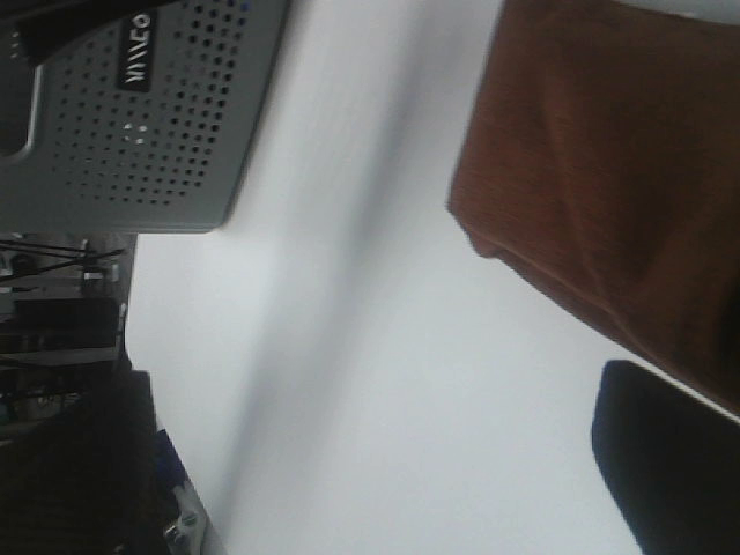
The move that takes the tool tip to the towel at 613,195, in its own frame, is 7.1 cm to the right, 2.9 cm up and 5.9 cm forward.
